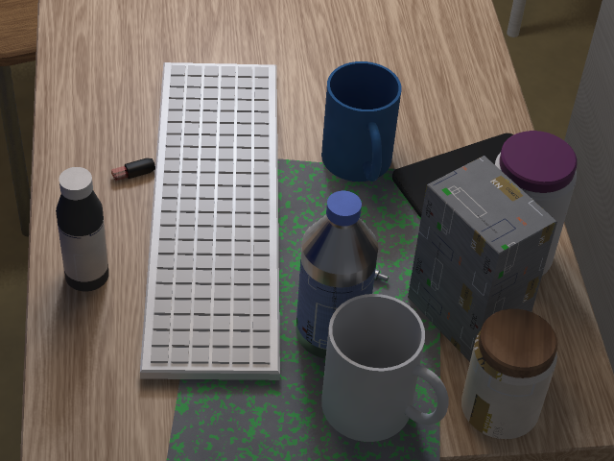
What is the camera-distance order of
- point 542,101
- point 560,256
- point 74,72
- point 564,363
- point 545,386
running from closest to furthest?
1. point 545,386
2. point 564,363
3. point 560,256
4. point 74,72
5. point 542,101

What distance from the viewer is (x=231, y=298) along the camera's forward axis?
4.167 ft

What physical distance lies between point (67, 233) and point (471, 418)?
1.354ft

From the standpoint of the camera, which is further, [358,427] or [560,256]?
[560,256]

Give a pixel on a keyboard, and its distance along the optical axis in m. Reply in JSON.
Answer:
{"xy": [214, 227], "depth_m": 1.330}

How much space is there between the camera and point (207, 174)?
137.6 centimetres

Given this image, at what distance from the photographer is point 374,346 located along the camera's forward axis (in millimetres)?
1210

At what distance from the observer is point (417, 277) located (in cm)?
126.4

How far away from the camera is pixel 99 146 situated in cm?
142.2

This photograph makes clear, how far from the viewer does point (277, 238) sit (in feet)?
4.349

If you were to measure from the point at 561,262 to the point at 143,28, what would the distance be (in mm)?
575

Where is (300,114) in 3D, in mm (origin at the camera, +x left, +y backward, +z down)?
(7, -1471, -130)

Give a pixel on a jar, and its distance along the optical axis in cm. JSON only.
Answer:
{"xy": [509, 374], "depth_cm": 112.1}

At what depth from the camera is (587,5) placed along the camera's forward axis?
121.39 inches

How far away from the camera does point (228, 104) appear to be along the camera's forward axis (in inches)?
57.05

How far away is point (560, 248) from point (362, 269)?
295mm

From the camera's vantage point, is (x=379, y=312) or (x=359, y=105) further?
(x=359, y=105)

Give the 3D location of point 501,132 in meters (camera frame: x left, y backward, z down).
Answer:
(-0.219, -1.468, -0.111)

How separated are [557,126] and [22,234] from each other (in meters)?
1.146
